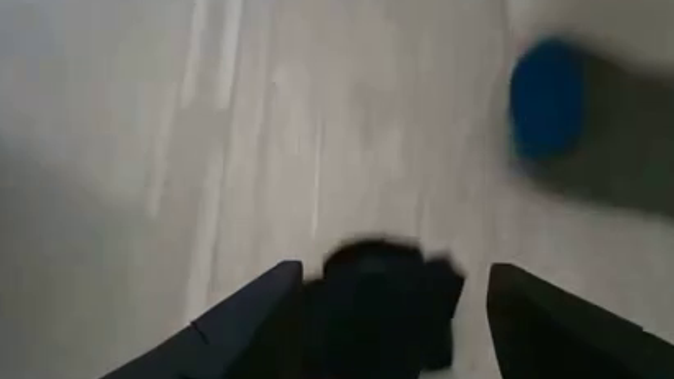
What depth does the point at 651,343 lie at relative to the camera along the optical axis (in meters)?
0.07

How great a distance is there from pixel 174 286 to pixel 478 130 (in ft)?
0.58

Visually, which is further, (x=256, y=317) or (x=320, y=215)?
(x=320, y=215)

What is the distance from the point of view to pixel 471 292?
0.833 feet

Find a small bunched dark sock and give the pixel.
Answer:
(376,315)

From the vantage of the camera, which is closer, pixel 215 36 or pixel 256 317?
pixel 256 317

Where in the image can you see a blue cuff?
(550, 100)

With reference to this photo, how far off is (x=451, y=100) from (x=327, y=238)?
0.10 meters

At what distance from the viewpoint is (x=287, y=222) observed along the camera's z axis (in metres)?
0.27

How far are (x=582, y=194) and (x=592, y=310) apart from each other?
215mm

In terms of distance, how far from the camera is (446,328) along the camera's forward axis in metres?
0.24

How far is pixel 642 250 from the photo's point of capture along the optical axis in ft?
0.87

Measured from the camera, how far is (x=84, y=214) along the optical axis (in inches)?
10.43

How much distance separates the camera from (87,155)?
0.918ft

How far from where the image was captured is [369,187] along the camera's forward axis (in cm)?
27.4

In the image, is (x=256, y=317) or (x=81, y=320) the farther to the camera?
(x=81, y=320)

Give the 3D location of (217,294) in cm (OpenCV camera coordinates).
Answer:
(-5.7, 5.0, 24.9)

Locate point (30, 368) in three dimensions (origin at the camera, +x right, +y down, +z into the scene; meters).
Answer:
(-0.138, 0.081, 0.234)

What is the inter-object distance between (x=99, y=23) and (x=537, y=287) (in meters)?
0.30
